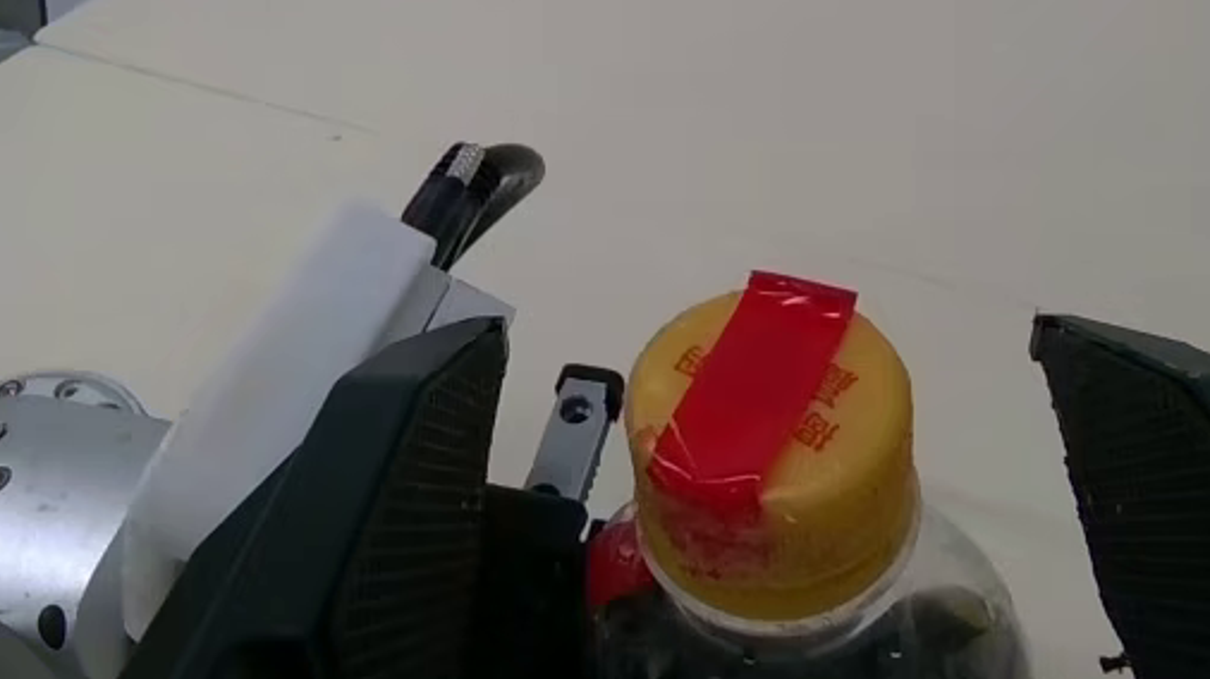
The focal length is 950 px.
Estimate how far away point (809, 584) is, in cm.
9.5
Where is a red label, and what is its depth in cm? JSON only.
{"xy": [764, 374], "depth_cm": 9.5}
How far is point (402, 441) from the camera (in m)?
0.072
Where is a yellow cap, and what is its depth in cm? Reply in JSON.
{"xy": [833, 524], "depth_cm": 8.9}
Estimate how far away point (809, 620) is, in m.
0.100
